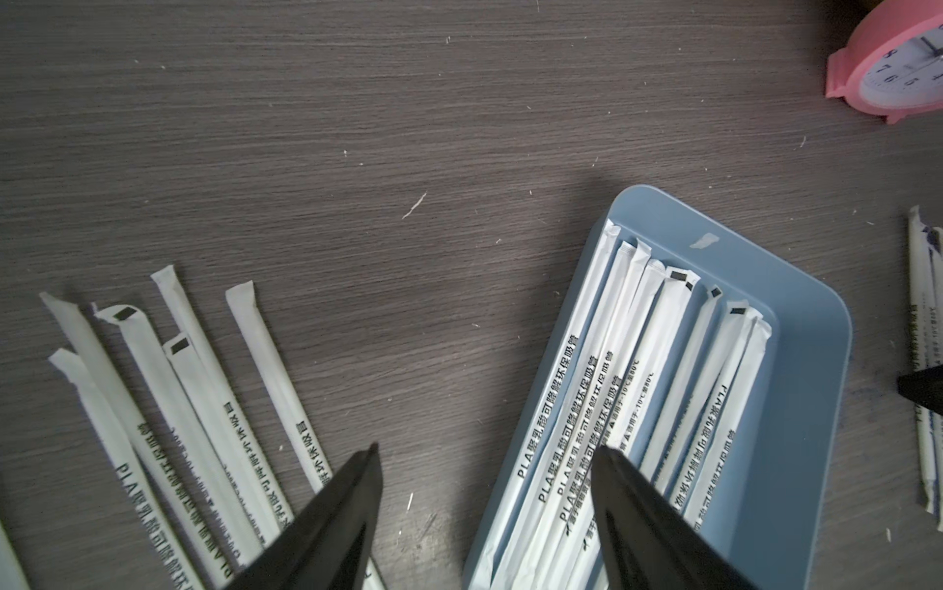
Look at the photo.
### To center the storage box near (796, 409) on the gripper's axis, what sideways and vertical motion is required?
right 21.7cm; down 8.3cm

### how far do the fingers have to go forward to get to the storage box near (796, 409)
~10.2cm

